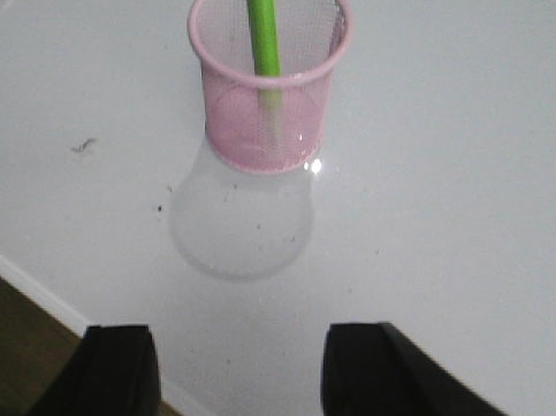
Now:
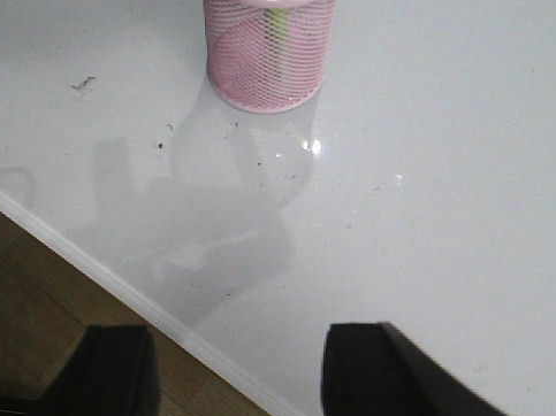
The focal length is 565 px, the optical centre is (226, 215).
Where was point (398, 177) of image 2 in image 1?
[396, 241]
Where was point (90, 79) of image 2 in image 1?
[90, 141]
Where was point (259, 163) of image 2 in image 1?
[258, 226]
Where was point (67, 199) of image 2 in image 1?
[67, 264]
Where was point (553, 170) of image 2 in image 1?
[548, 234]
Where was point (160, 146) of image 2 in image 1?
[159, 209]
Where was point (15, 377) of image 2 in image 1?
[15, 408]
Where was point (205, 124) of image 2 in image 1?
[204, 186]
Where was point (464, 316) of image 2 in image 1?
hidden
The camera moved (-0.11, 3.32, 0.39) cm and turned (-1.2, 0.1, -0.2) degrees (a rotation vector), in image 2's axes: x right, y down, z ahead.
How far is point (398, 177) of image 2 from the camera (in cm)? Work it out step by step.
In image 1: (396, 241)
Lens distortion: small
Corrected for the turn = (396, 241) rotated by (1.2, -0.1, 0.2) degrees = (395, 230)
Disparity in y = 230 - 177 = 53 px
Pixels from centre = 230 - 215 = 15 px
Depth = (focal length * move down - pixels from centre * move ahead) / disparity = (565 * 3.32 - 15 * 0.39) / 53 = (1875.8 - 5.85) / 53 = 1869.95 / 53 = 35.3 cm
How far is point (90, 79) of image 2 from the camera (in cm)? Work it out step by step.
In image 1: (90, 141)
Lens distortion: small
Corrected for the turn = (90, 141) rotated by (1.2, -0.1, 0.2) degrees = (89, 128)
Disparity in y = 128 - 79 = 49 px
Pixels from centre = 128 - 215 = -87 px
Depth = (focal length * move down - pixels from centre * move ahead) / disparity = (565 * 3.32 - (-87) * 0.39) / 49 = (1875.8 - (-33.93)) / 49 = 1909.73 / 49 = 39.0 cm
